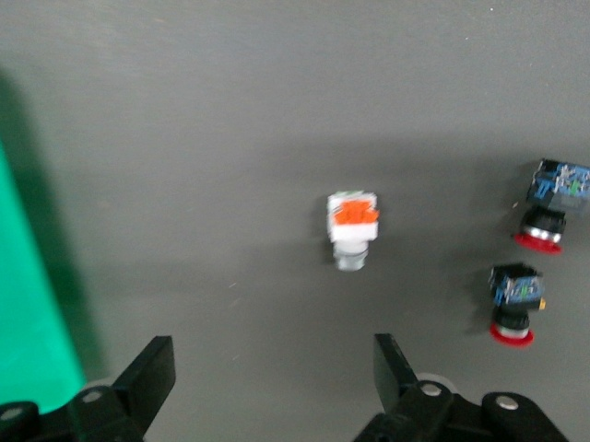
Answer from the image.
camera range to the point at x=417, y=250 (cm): 33.6
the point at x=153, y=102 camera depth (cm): 27.4
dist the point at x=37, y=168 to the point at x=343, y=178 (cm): 25.0
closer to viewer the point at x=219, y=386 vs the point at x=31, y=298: point at x=31, y=298
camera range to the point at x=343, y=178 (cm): 30.5
